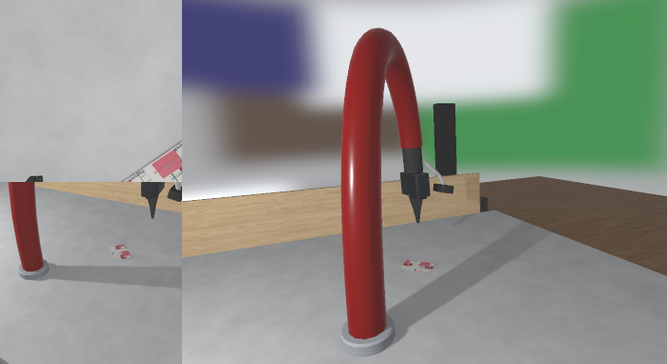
Need depth of the card @ column 165, row 173 from the camera. Report lengths in centimeters.
Answer: 18.5 centimeters
What depth would a depth sensor at the camera report for point column 152, row 42 (centimeters)?
Answer: 15.6 centimeters
Camera distance of point column 51, row 94 (centimeters)?
Answer: 16.5 centimeters
Where along the depth axis is point column 174, row 1, counting from the camera (centimeters)?
Answer: 14.8 centimeters
Determine whether point column 71, row 53 is positioned at a distance of less than 30 centimeters from the camera.
Answer: yes
What distance separates point column 57, row 74 from the camera (centimeters)?
Answer: 16.1 centimeters
